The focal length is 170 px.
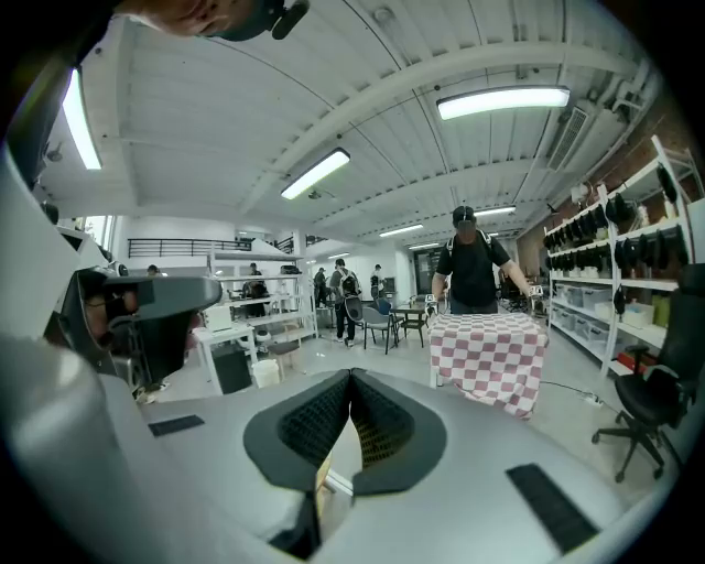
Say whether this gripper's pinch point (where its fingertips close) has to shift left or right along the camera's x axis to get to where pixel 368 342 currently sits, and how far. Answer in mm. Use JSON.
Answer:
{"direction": "right", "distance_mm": 320}

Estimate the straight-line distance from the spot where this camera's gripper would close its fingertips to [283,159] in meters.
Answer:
2.471

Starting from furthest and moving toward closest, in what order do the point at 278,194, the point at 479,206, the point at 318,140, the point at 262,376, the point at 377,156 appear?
the point at 479,206
the point at 278,194
the point at 377,156
the point at 318,140
the point at 262,376

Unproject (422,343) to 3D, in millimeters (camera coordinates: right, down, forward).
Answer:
(1200, 988, 2663)

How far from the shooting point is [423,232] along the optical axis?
4820mm

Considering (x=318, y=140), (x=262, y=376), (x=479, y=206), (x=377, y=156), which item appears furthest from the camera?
(x=479, y=206)

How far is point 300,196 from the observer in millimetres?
2912

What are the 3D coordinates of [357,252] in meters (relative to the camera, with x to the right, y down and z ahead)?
(0.163, -1.148, 5.700)

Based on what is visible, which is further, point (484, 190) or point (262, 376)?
point (484, 190)

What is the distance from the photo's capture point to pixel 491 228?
4.564 m

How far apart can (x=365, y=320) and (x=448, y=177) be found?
2.855 m

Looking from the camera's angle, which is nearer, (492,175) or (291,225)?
(492,175)

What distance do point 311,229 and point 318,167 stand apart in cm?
272.4

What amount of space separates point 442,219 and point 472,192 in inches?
56.65

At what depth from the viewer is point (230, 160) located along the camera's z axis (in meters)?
1.586

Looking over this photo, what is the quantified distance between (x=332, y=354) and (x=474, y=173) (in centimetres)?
392.6

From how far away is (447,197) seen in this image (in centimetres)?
318.4

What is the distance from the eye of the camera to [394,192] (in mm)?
2945

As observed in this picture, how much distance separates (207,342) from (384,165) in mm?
3229

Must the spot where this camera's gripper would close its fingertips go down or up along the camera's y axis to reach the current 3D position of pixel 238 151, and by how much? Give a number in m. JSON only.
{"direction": "up", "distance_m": 1.727}

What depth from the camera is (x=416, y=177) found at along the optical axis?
8.321ft

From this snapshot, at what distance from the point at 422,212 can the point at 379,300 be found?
2.675 meters

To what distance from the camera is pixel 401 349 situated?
2675mm

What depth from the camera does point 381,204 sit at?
3.210 metres

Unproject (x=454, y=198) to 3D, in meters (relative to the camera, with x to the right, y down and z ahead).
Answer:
(2.346, -2.012, 3.238)

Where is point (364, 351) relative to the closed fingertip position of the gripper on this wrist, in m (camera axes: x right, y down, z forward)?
(0.202, 1.085, 2.640)

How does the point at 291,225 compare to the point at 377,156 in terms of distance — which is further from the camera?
the point at 291,225
